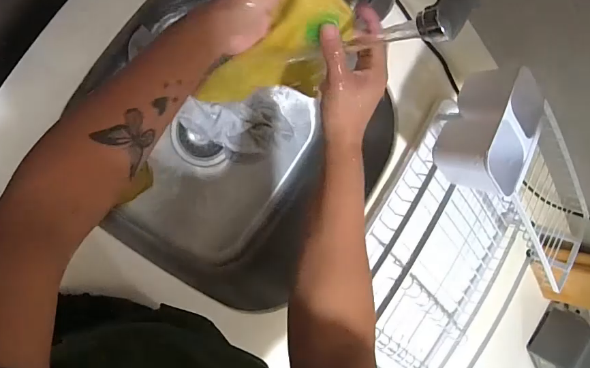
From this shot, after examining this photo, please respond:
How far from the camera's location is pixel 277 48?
0.396m

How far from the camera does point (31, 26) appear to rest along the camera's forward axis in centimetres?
34.1

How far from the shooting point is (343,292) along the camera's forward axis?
38.1cm

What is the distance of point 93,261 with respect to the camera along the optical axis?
40.1cm

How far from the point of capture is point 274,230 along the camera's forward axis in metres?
0.707

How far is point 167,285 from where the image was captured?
1.475 feet

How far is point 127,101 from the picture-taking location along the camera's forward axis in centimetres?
28.7

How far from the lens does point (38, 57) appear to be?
1.166 feet

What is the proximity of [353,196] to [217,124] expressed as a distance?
1.035ft

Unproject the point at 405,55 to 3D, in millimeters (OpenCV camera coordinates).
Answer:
(171, -189, 592)

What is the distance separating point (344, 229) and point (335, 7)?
204 mm

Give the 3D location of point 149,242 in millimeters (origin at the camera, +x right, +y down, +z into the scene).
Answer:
(-214, 87, 591)

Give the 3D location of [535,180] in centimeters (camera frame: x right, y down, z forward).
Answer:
(51.7, -2.0, 78.2)

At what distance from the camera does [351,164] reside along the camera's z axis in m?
0.405

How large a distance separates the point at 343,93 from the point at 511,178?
0.728ft
